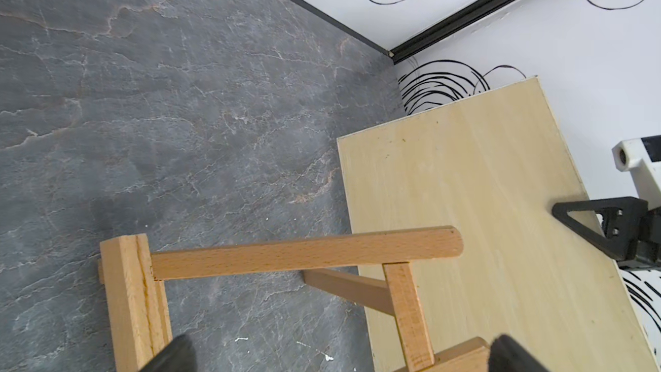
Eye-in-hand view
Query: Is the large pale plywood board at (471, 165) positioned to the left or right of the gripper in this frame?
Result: right
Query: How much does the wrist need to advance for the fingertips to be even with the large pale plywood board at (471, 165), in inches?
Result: roughly 13.7 inches
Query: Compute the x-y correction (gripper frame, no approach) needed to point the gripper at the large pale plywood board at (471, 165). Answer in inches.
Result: 6.8 inches right; 5.4 inches down
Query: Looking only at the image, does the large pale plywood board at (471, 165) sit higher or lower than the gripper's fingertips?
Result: higher
